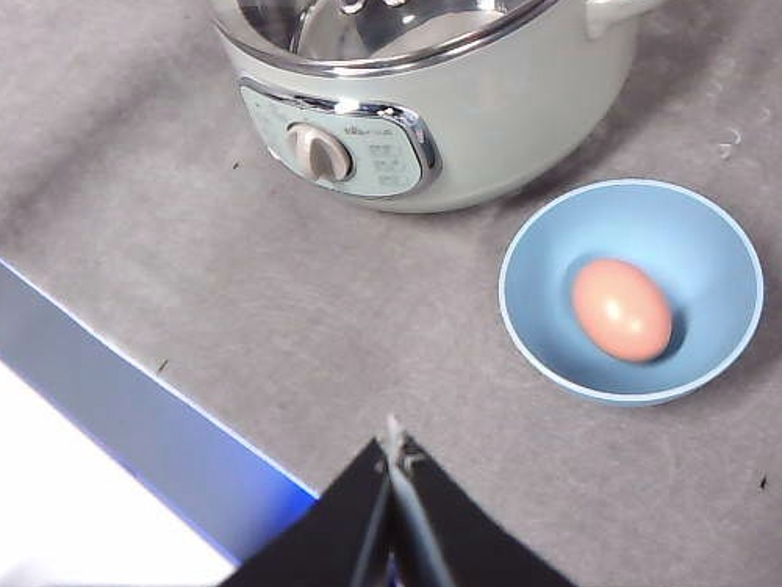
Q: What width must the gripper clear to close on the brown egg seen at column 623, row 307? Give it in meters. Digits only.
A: 0.059
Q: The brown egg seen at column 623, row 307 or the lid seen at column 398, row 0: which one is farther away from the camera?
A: lid
